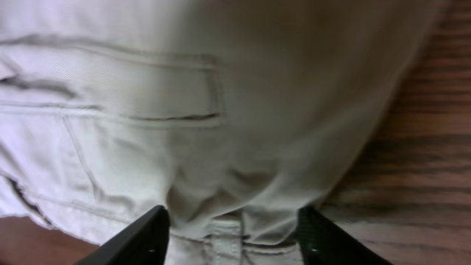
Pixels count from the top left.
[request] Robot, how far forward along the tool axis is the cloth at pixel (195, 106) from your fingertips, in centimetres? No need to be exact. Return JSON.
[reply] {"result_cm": 2}
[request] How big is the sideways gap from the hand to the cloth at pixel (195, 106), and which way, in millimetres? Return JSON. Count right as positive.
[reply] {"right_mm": -15}
